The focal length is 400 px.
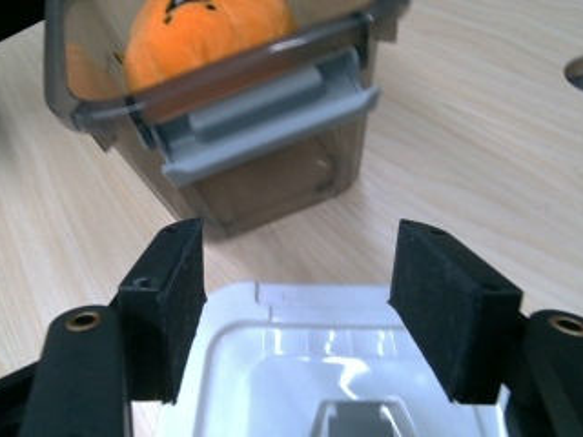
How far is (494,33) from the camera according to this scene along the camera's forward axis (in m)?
0.35

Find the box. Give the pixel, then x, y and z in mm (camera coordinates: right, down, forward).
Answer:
(239,117), at (-22, -42, 161)

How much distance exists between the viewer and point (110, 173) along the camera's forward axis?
0.31 meters

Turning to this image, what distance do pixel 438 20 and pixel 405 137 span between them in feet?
0.51

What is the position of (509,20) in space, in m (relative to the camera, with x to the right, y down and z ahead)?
(0.186, -0.170, 0.355)

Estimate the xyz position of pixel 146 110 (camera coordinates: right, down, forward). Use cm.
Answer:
(-5.5, -4.1, 14.6)

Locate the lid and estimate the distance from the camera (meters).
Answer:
(330, 363), 0.178 meters

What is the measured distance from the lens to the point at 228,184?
0.687 ft

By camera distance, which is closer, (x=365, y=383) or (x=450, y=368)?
(x=450, y=368)

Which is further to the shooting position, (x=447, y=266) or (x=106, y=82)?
(x=106, y=82)

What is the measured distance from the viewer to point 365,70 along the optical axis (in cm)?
17.1

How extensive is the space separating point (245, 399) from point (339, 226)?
0.405 feet

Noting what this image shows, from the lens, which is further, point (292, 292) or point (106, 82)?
point (106, 82)

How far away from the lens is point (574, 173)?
254mm

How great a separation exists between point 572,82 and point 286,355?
12.00 inches

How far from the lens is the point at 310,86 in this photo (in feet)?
0.54

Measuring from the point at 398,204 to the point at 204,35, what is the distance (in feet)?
0.51

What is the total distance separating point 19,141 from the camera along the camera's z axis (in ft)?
1.17

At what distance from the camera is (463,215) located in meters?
0.25
